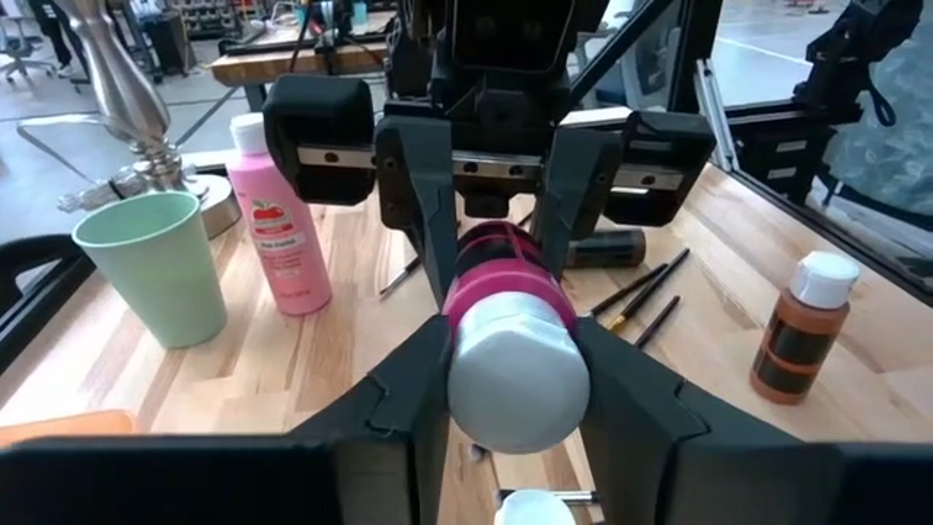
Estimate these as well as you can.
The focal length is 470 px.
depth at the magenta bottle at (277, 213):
0.35m.
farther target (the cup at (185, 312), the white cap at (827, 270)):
The cup.
